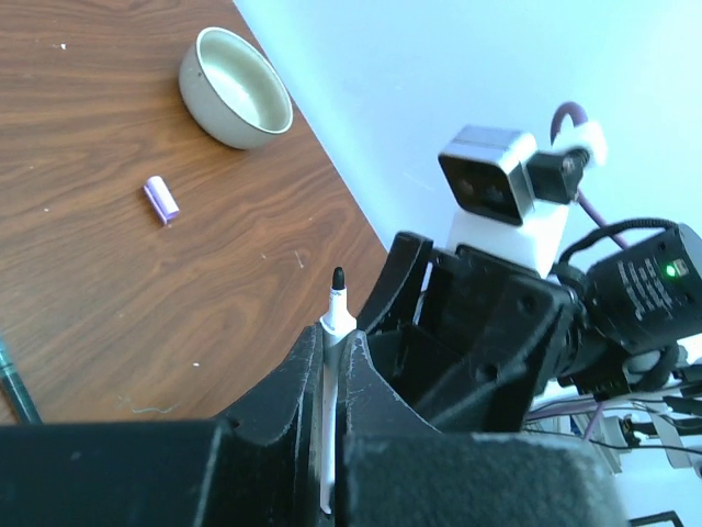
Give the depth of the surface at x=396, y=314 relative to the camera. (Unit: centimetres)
Its depth is about 22.2 centimetres.
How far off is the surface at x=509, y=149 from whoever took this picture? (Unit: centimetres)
Close to 18.3 centimetres.
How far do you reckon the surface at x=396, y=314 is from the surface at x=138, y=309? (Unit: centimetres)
About 25.3 centimetres, straight-line.
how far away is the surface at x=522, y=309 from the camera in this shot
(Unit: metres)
Somewhere near 0.177 metres.
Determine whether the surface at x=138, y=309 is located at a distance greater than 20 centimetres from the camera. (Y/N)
Y
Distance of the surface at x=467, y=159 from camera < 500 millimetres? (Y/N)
Y
